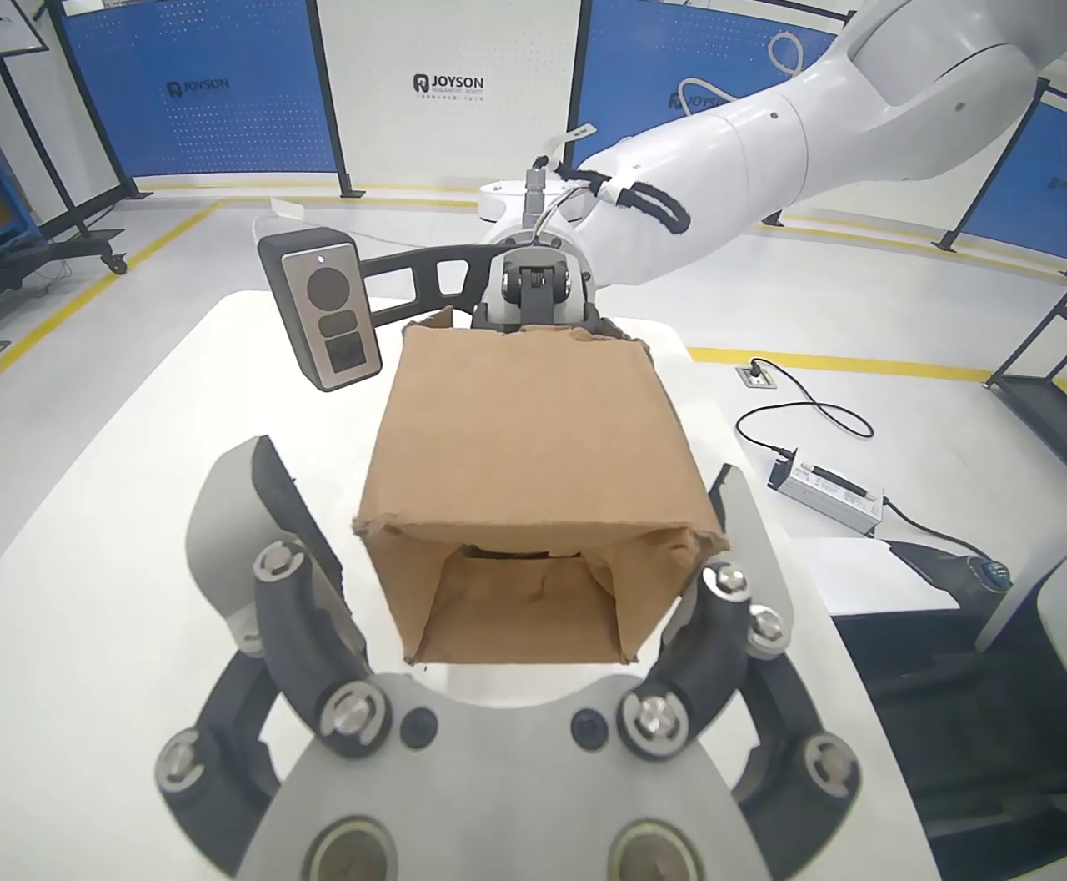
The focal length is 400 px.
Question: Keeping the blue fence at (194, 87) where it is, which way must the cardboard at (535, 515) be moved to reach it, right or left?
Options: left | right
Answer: left

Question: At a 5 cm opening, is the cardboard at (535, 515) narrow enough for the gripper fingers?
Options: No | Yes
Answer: No

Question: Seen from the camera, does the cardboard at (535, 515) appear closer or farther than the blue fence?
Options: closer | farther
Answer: closer

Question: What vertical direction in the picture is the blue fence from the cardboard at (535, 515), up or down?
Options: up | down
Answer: up

